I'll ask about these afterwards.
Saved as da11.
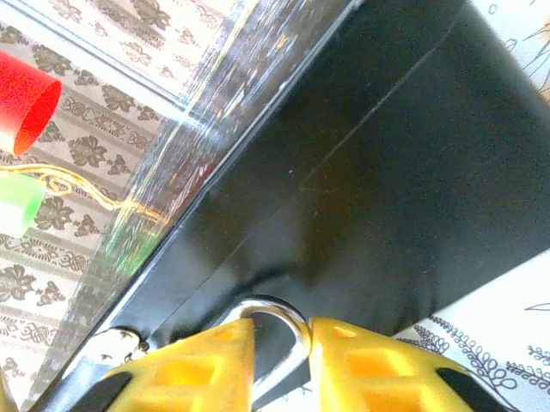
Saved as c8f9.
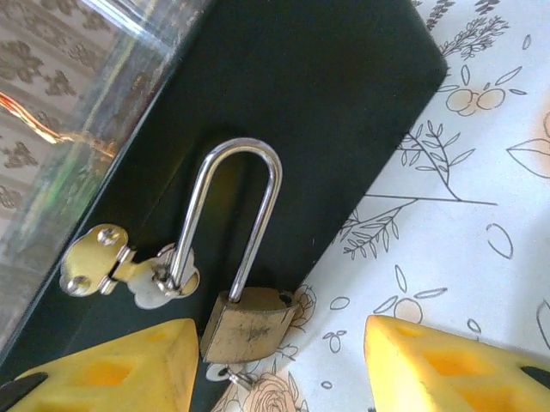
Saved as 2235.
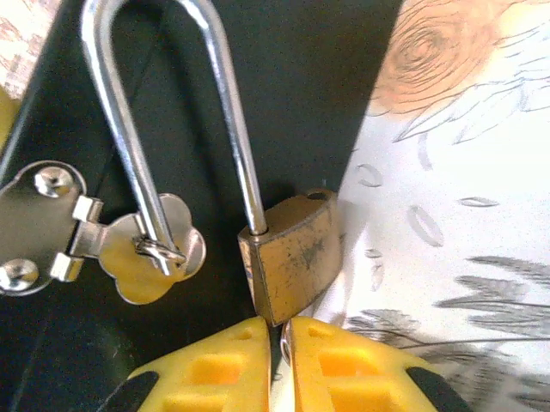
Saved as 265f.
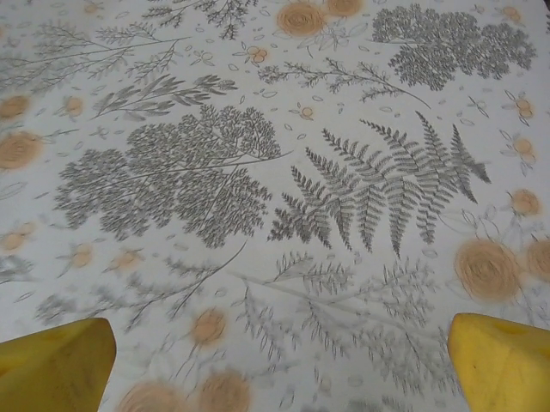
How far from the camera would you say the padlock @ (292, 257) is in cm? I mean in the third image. 8.3
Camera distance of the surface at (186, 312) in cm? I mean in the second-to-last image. 8.5
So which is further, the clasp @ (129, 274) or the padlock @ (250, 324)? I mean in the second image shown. padlock
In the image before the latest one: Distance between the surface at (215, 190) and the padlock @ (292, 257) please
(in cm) 2.6
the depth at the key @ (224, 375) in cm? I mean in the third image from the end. 13.6
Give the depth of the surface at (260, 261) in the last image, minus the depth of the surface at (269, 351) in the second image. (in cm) 8.3
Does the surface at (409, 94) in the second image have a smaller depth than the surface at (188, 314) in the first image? no
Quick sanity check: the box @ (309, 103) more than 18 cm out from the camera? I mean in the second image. no
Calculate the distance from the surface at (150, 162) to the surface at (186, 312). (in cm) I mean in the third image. 3.8
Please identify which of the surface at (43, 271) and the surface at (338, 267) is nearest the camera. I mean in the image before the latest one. surface at (43, 271)
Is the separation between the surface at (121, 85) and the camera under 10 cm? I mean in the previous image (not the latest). yes
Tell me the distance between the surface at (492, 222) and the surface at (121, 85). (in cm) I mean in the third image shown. 8.6
